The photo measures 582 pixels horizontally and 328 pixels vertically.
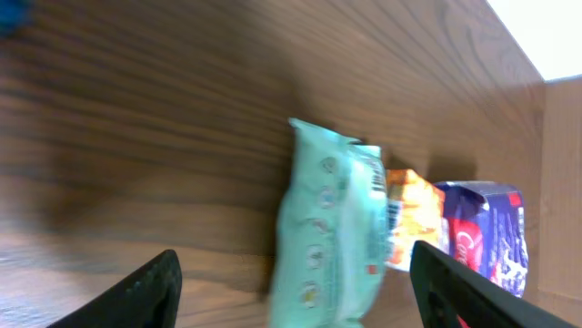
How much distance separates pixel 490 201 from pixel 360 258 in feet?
0.507

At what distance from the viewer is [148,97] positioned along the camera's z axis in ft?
0.434

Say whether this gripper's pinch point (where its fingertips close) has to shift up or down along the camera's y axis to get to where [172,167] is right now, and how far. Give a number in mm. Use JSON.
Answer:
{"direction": "up", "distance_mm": 33}

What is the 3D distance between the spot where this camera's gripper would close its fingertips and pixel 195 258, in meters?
0.071

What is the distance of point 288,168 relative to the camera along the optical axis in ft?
0.601

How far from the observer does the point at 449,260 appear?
7.8 cm

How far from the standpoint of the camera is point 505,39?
0.438 metres

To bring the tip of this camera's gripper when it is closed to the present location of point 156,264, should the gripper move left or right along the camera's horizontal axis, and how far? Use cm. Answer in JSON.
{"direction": "left", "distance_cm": 3.6}

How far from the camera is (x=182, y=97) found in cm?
14.2

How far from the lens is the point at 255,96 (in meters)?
0.168

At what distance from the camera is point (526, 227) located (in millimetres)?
517

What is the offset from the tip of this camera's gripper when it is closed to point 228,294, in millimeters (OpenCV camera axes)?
(-32, 36, 63)

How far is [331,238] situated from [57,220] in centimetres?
12.6

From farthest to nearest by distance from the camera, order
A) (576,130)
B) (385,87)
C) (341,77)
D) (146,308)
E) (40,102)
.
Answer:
1. (576,130)
2. (385,87)
3. (341,77)
4. (40,102)
5. (146,308)

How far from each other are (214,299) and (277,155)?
8.6 centimetres

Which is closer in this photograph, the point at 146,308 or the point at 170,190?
the point at 146,308

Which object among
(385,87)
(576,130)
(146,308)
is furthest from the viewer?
(576,130)

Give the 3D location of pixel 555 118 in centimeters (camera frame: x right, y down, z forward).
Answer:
(52.1, -8.6, 57.1)

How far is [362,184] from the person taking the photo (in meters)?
0.178

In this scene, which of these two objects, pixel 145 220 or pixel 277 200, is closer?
pixel 145 220

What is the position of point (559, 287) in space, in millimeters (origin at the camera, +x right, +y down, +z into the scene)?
(509, 233, 550)

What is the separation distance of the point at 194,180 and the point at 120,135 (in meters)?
0.038

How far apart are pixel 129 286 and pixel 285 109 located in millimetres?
132

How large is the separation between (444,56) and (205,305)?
12.72 inches

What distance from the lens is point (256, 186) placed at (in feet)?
0.554

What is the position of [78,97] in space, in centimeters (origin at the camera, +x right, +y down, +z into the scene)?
(-8.3, -2.6, 11.6)
